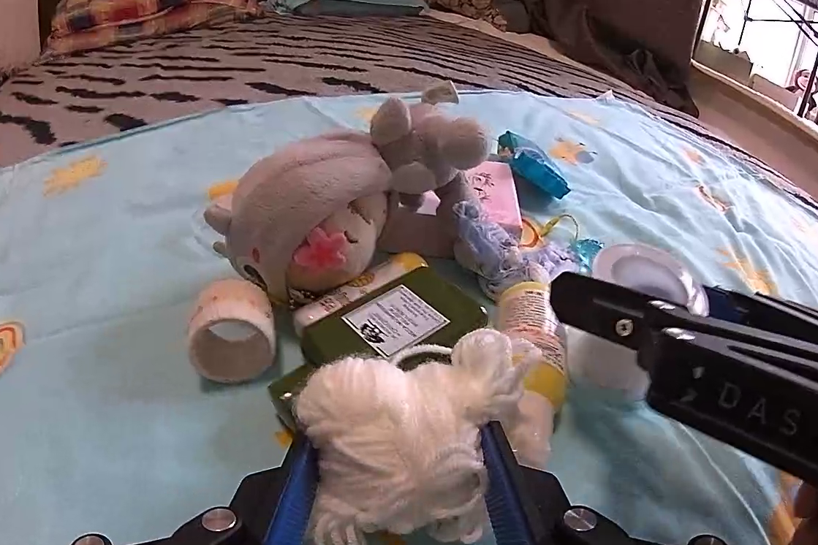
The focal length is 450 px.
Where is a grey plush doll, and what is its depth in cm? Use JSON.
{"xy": [305, 221], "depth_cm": 15.7}
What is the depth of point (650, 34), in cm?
90.5
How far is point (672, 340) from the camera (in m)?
0.09
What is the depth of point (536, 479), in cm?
8.9
